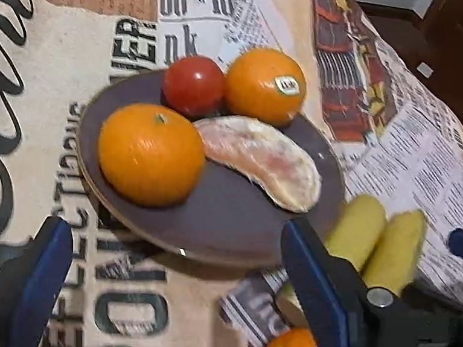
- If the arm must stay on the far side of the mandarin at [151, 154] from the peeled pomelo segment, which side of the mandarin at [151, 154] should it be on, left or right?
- Left.
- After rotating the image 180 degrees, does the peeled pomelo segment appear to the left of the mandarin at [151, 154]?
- Yes.
